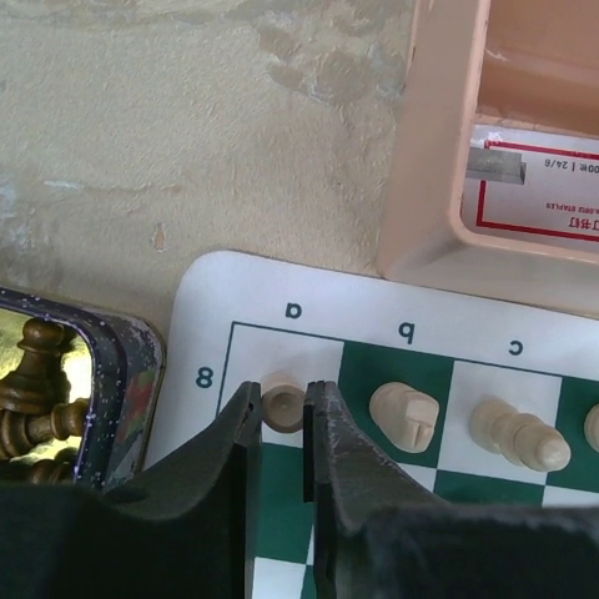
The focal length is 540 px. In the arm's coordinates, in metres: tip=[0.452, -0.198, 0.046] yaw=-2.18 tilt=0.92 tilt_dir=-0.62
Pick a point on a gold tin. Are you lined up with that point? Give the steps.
Gold tin: at (116, 374)
Spot straight below the gripper: (295, 389)
Error right in the picture ~ -0.042 m
Error up in the picture ~ 0.006 m
Picture right, in the arm's axes = (cos(yaw), sin(yaw)) = (cos(-2.18), sin(-2.18)) = (-0.572, -0.820)
Picture up, in the arm's axes = (-sin(yaw), cos(yaw)) = (0.820, -0.572)
Move = error right * picture right + error up * picture up = -0.042 * (-0.572, -0.820) + 0.006 * (0.820, -0.572) = (0.029, 0.031) m
New position = tip + move = (0.452, -0.198) + (0.029, 0.031) = (0.481, -0.167) m
Distance to move = sqrt(0.029**2 + 0.031**2) = 0.042 m
Lined up (within 0.02 m)? 0.042 >= 0.02, so no
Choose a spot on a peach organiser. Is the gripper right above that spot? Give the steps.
Peach organiser: at (434, 237)
Spot straight below the gripper: (295, 389)
Error right in the picture ~ 0.027 m
Error up in the picture ~ 0.033 m
Picture right, in the arm's axes = (cos(yaw), sin(yaw)) = (cos(-2.18), sin(-2.18)) = (-0.572, -0.820)
Picture up, in the arm's axes = (-sin(yaw), cos(yaw)) = (0.820, -0.572)
Move = error right * picture right + error up * picture up = 0.027 * (-0.572, -0.820) + 0.033 * (0.820, -0.572) = (0.012, -0.041) m
New position = tip + move = (0.452, -0.198) + (0.012, -0.041) = (0.464, -0.239) m
Distance to move = sqrt(0.012**2 + (-0.041)**2) = 0.043 m
Lined up (within 0.02 m)? 0.043 >= 0.02, so no
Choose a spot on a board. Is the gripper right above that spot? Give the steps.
Board: at (197, 327)
Spot straight below the gripper: (295, 389)
Error right in the picture ~ -0.032 m
Error up in the picture ~ 0.019 m
Picture right, in the arm's axes = (cos(yaw), sin(yaw)) = (cos(-2.18), sin(-2.18)) = (-0.572, -0.820)
Picture up, in the arm's axes = (-sin(yaw), cos(yaw)) = (0.820, -0.572)
Move = error right * picture right + error up * picture up = -0.032 * (-0.572, -0.820) + 0.019 * (0.820, -0.572) = (0.034, 0.015) m
New position = tip + move = (0.452, -0.198) + (0.034, 0.015) = (0.486, -0.183) m
Distance to move = sqrt(0.034**2 + 0.015**2) = 0.037 m
Lined up (within 0.02 m)? 0.037 >= 0.02, so no
